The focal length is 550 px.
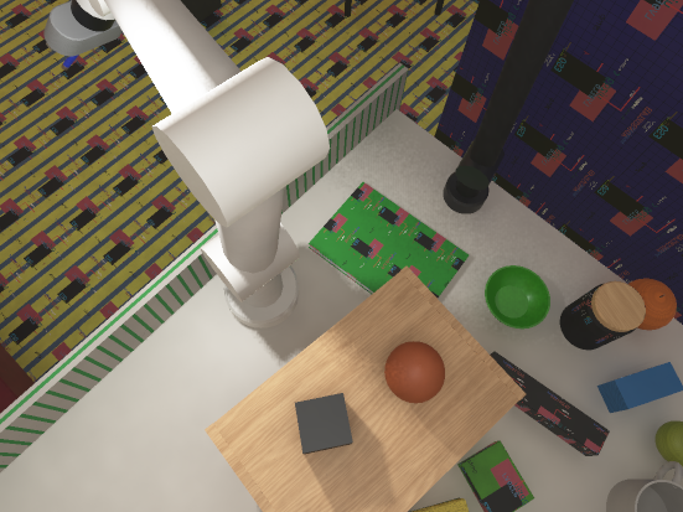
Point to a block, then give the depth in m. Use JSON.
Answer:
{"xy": [641, 388], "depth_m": 0.805}

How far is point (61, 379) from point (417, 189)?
633 millimetres

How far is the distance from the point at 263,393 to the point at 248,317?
1.061 ft

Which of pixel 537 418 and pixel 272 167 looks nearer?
pixel 272 167

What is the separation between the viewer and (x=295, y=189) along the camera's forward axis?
3.024 ft

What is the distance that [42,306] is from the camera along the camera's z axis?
68.52 inches

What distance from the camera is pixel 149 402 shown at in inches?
32.61

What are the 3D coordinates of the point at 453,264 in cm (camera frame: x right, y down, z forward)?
(18.7, 1.4, 91.0)

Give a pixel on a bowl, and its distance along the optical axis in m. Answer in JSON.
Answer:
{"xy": [517, 296], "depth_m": 0.906}

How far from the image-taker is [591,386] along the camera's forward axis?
0.860 metres

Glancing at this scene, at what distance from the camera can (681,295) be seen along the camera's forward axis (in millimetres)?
1249

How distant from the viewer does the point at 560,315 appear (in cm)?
89.4

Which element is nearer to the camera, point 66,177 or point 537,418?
point 537,418

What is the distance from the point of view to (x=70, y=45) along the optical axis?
30.11 inches

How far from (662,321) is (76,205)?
1766 mm

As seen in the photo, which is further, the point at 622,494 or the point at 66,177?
the point at 66,177

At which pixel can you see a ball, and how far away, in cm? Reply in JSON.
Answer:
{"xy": [414, 372], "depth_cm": 48.8}

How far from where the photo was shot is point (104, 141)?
197.1 centimetres

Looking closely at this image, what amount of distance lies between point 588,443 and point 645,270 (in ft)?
2.125

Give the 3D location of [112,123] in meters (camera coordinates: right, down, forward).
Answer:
(-0.841, -0.488, 2.001)

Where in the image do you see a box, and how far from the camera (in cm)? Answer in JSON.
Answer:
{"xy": [555, 412], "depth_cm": 80.4}
